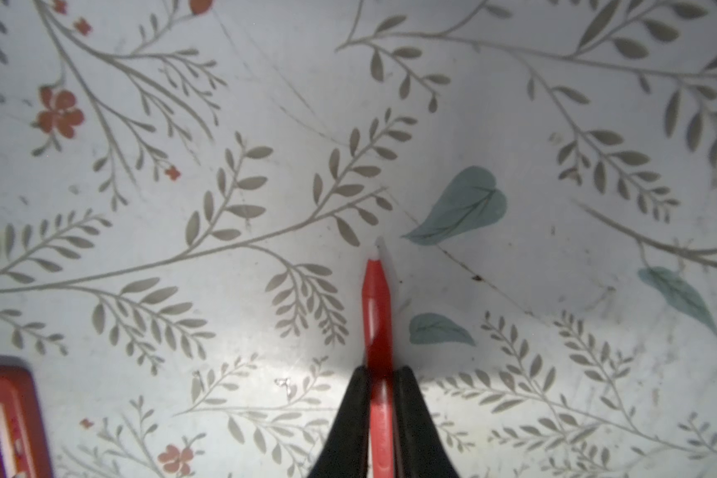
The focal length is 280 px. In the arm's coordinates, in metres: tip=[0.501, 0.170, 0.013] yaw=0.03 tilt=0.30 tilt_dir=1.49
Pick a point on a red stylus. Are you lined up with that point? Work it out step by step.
Red stylus: at (378, 329)
Where the gripper would land: (388, 383)
Error right in the picture ≈ -0.003 m
Error up in the picture ≈ 0.019 m
Picture right, in the arm's axes = (cos(yaw), sin(yaw)) = (cos(0.03), sin(0.03)) = (1.000, 0.030)
Picture up, in the arm's axes = (-sin(yaw), cos(yaw)) = (-0.030, 1.000)
Move = error right · picture right + error up · picture up = -0.003 · (1.000, 0.030) + 0.019 · (-0.030, 1.000) = (-0.004, 0.019) m
Target = tip + move = (0.501, 0.170) + (-0.004, 0.019) = (0.497, 0.189) m
Length of the move = √((-0.004)² + 0.019²) = 0.019 m
Lined up (within 0.02 m)? 0.019 < 0.02, so yes
